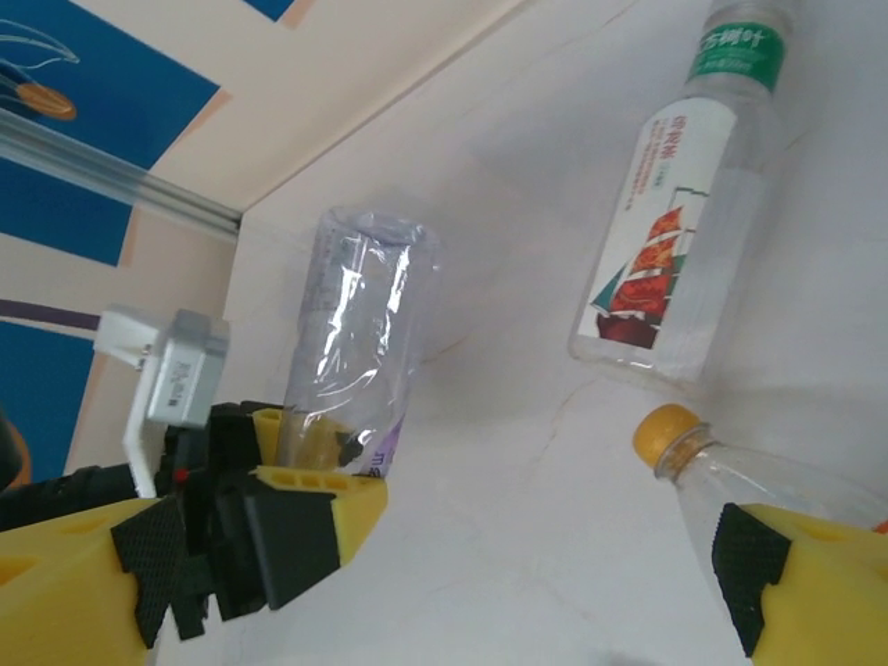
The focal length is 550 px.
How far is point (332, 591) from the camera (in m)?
0.435
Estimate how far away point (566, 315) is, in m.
0.340
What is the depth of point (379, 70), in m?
0.563
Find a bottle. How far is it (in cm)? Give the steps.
Location: (368, 297)
Opposite edges: (298, 332), (419, 357)
Apparent size = √((419 - 298)² + (357 - 332)²) = 124 px
Actual size ≈ 5.7 cm
Depth = focal length · actual size / apparent size = 550 · 5.7 / 124 = 25.3 cm
